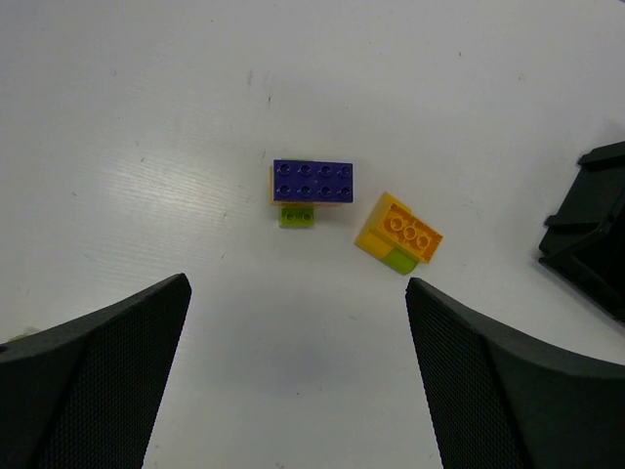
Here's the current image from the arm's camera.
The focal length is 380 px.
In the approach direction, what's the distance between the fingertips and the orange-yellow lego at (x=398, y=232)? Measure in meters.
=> 0.157 meters
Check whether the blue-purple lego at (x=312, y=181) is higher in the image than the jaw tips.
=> yes
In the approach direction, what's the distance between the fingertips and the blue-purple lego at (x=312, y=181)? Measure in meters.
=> 0.139 meters
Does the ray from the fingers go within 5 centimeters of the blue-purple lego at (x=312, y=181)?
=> no
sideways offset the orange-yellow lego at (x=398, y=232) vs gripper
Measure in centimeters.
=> 8.8 centimeters to the right
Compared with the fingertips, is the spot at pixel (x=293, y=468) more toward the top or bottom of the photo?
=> bottom
